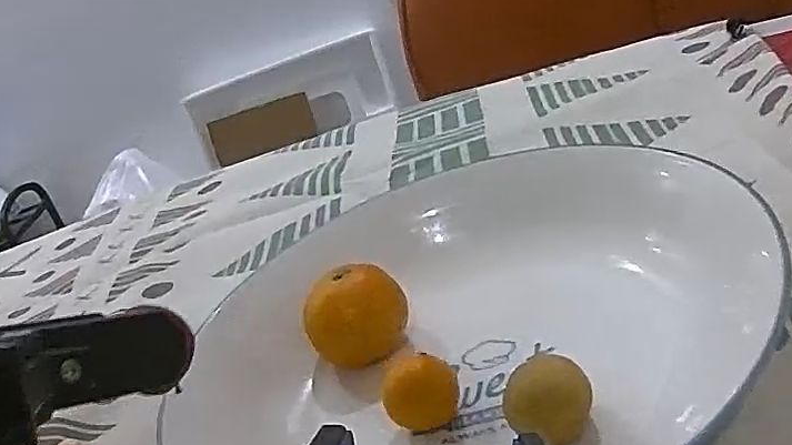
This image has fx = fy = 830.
To move the yellowish fruit located at (550, 400) onto the spot of the small orange located at (422, 391) by the shortest path, which way does it go in the image, right or left?
Left.
Is this statement true or false: the small orange located at (422, 391) is not to the right of the yellowish fruit located at (550, 400)?
True.
If the two vertical halves of the frame changed places, would the part of the plate located at (628, 228) be found to the left of the centre line?
Yes.
